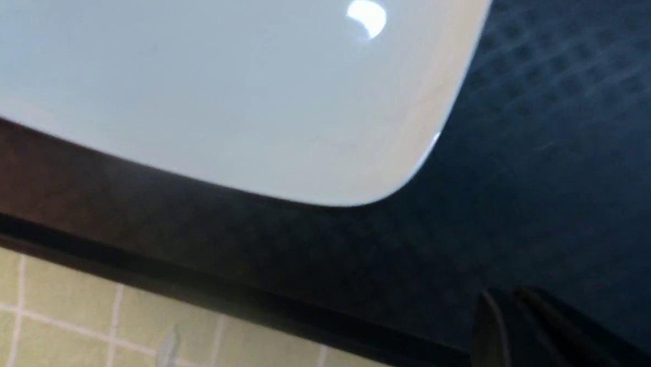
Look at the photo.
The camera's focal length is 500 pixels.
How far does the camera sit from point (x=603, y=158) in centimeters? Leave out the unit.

20.6

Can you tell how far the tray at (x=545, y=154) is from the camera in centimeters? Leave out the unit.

20.8

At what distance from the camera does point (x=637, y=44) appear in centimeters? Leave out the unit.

20.3

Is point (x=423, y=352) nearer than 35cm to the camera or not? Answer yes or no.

Yes

